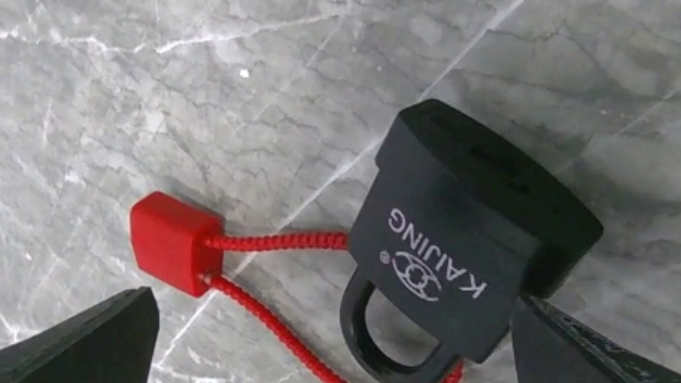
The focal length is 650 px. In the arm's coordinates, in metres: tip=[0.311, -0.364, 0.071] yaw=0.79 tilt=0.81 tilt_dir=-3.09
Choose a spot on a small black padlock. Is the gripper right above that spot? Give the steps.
Small black padlock: at (477, 231)
Going straight down, the gripper lands at: (404, 268)
Gap right in the picture ≈ 0.021 m
Gap up in the picture ≈ 0.016 m
Picture right, in the arm's axes = (cos(yaw), sin(yaw)) = (cos(0.79), sin(0.79)) = (0.704, 0.710)
Picture up, in the arm's axes = (-sin(yaw), cos(yaw)) = (-0.710, 0.704)
Move = gap right · picture right + gap up · picture up = 0.021 · (0.704, 0.710) + 0.016 · (-0.710, 0.704) = (0.003, 0.026) m
Target = tip + move = (0.311, -0.364) + (0.003, 0.026) = (0.314, -0.338) m
Distance to move = √(0.003² + 0.026²) = 0.026 m
Lined up (within 0.02 m)? 0.026 ≥ 0.02, so no
